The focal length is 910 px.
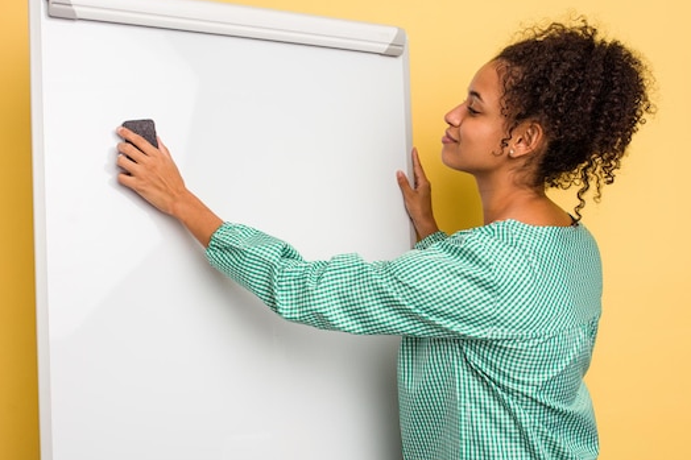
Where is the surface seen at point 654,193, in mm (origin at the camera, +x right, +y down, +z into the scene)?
(708, -85, 2061)

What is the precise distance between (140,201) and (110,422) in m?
0.31

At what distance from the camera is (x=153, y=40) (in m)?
1.32

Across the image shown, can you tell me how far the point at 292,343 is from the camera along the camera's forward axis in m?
1.37

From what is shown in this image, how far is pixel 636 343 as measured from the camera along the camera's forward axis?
6.74 ft

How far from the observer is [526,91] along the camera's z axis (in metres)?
1.36

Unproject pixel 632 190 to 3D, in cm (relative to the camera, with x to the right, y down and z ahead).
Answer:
(65, -9, 205)

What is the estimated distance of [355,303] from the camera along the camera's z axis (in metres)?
1.23

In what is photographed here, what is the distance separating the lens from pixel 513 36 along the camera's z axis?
188 cm

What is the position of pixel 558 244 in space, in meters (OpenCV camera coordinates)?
(0.31, 0.02, 1.32)

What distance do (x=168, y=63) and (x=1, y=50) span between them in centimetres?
33

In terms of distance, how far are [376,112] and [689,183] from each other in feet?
3.08

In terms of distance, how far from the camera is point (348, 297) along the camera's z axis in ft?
4.03

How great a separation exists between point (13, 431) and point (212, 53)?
2.27 feet

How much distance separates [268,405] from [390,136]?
497 mm

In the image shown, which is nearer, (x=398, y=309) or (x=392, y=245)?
(x=398, y=309)

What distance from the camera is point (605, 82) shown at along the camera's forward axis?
1.38m

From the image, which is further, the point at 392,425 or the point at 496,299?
the point at 392,425

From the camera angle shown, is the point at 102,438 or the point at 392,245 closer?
the point at 102,438

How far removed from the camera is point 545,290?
1274 mm

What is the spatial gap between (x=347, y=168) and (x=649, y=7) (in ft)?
3.31
